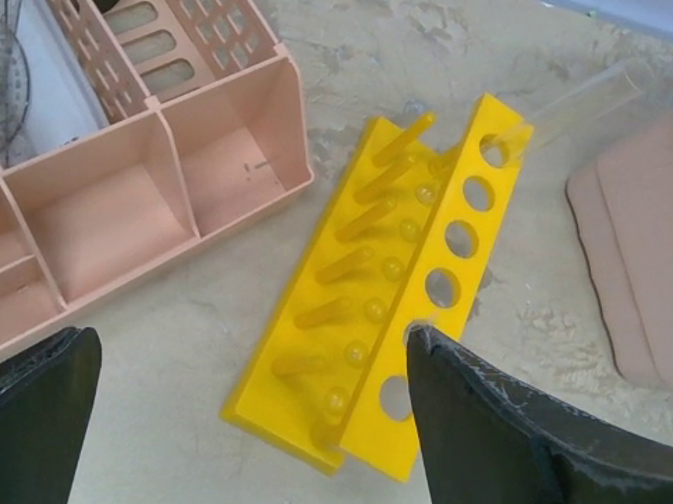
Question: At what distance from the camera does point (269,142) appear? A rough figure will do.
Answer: about 38cm

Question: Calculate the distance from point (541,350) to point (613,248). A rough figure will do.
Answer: about 9cm

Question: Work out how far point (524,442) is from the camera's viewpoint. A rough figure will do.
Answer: about 8cm

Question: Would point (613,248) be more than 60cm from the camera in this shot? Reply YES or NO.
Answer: NO

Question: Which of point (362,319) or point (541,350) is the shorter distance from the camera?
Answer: point (362,319)

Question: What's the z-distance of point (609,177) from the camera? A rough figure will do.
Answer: about 45cm

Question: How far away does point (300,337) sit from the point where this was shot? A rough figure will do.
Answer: about 36cm

